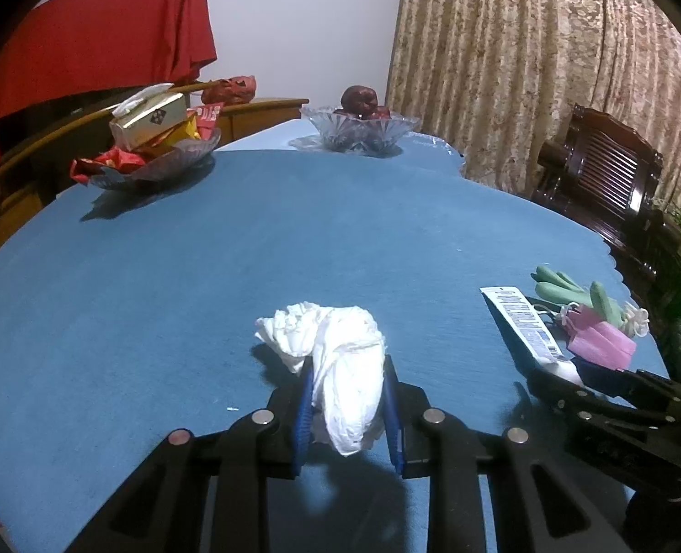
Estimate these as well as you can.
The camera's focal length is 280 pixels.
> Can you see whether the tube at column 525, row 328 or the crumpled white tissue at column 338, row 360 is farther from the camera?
The tube.
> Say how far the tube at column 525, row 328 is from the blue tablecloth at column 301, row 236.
22.2 cm.
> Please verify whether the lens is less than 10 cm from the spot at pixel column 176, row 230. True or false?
False.
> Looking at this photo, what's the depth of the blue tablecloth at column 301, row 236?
27.7 cm.
